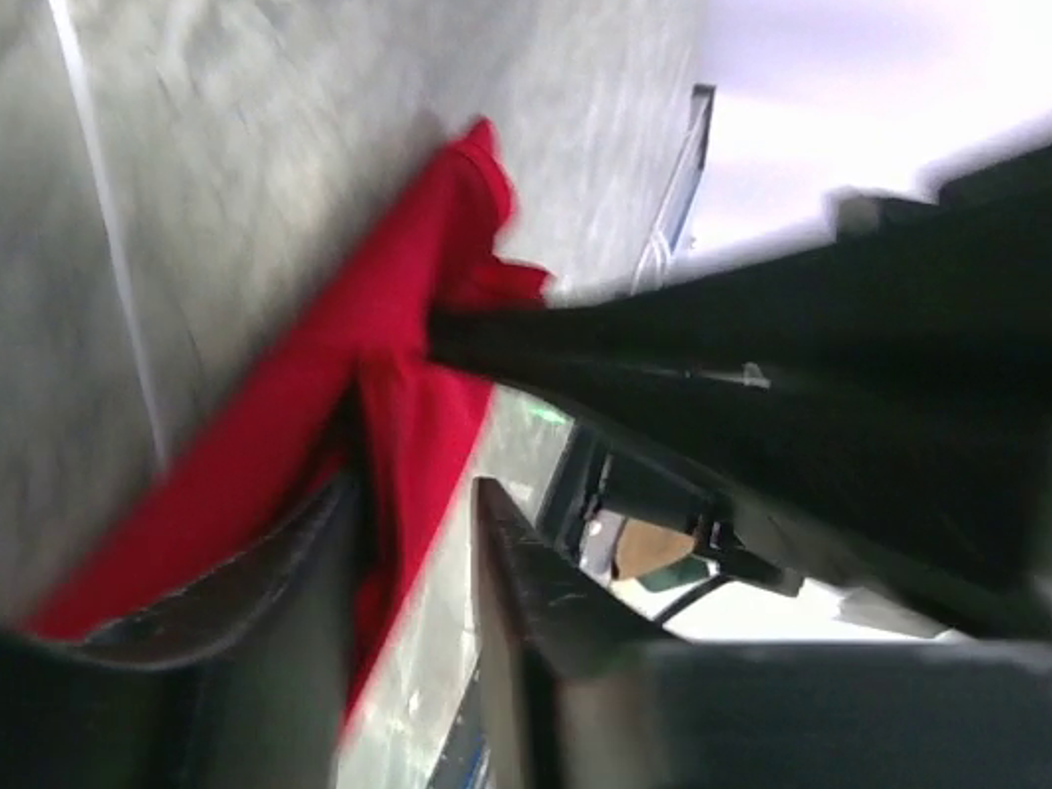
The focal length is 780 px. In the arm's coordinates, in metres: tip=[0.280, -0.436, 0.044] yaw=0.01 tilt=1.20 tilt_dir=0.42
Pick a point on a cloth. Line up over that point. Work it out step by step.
Cloth: pixel (275, 443)
Spot straight below the gripper: (393, 484)
Error right in the picture ≈ -0.022 m
Error up in the picture ≈ 0.019 m
Picture right, in the arm's axes = (cos(yaw), sin(yaw)) = (cos(0.01), sin(0.01)) = (1.000, 0.010)
Picture up, in the arm's axes = (-sin(yaw), cos(yaw)) = (-0.010, 1.000)
Move = error right × picture right + error up × picture up = -0.022 × (1.000, 0.010) + 0.019 × (-0.010, 1.000) = (-0.022, 0.019) m
New position = tip + move = (0.280, -0.436) + (-0.022, 0.019) = (0.258, -0.417) m
Distance to move = √((-0.022)² + 0.019²) = 0.029 m
Lined up already (within 0.02 m)? 0.029 ≥ 0.02, so no
